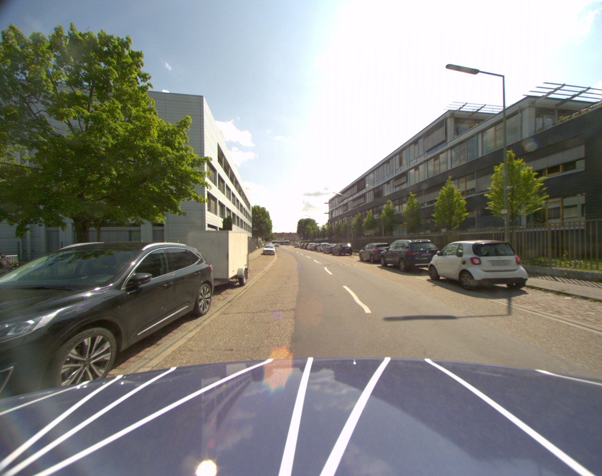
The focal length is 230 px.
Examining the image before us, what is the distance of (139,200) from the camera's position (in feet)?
28.9

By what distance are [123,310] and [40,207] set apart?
7.74m

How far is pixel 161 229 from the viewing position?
21442mm

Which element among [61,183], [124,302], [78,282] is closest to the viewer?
[124,302]

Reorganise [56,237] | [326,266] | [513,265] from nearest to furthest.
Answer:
[513,265], [326,266], [56,237]

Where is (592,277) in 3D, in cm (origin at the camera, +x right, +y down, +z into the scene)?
(902, 122, 660)

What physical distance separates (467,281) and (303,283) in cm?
550

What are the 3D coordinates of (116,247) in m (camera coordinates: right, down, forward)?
(-16.30, 0.84, 21.05)

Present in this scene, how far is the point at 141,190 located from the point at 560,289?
1443 centimetres

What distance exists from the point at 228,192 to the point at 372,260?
87.0 feet

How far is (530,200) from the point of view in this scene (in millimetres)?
10212

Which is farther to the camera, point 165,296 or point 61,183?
point 61,183

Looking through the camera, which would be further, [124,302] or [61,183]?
[61,183]

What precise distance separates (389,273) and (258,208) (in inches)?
2805

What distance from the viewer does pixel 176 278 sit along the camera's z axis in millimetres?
4329

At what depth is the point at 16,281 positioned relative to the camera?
3263mm

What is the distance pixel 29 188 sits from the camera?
6860 mm

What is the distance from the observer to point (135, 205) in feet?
29.3

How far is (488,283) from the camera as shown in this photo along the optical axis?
6333 millimetres

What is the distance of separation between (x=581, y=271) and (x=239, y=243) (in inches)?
461

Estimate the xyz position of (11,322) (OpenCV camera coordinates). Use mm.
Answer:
(-2666, 778, 2217)

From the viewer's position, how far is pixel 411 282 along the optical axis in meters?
8.91

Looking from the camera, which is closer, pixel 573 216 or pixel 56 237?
pixel 56 237
